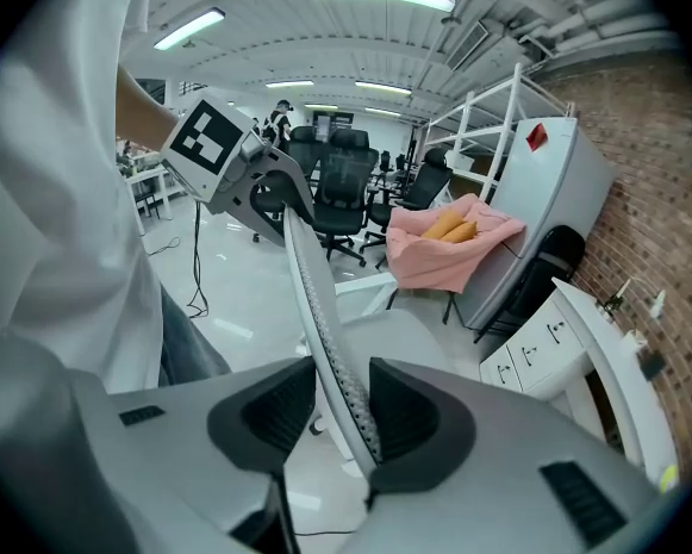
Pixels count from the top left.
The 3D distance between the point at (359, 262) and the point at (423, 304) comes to 0.71 m.
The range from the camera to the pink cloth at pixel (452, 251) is 0.91 m.
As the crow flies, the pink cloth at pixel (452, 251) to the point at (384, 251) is 1.06 m.
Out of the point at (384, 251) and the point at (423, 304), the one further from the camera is the point at (384, 251).
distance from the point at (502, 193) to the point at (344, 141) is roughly 1.31 m
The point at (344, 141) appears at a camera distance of 1.33 m.
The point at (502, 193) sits 0.97 m from the camera.
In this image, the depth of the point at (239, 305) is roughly 1.16 m.
